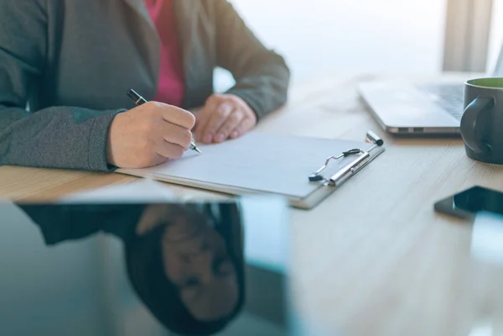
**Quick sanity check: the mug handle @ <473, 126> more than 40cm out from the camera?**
yes

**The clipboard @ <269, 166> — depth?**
93.9cm

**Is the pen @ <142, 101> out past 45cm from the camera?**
yes

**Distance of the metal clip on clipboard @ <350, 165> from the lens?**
91.7cm

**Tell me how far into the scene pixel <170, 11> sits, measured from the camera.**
130.1cm

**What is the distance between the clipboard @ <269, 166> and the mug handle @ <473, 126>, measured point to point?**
23.7cm

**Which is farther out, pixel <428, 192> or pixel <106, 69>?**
pixel <106, 69>

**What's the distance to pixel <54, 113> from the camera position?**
100.2cm

